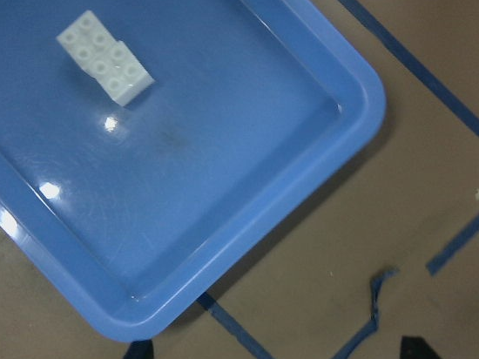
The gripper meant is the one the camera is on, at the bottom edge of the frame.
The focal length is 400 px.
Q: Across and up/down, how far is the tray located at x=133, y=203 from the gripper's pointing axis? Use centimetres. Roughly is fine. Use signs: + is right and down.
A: [-10, -4]
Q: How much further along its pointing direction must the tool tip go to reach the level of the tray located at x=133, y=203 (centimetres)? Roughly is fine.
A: 15
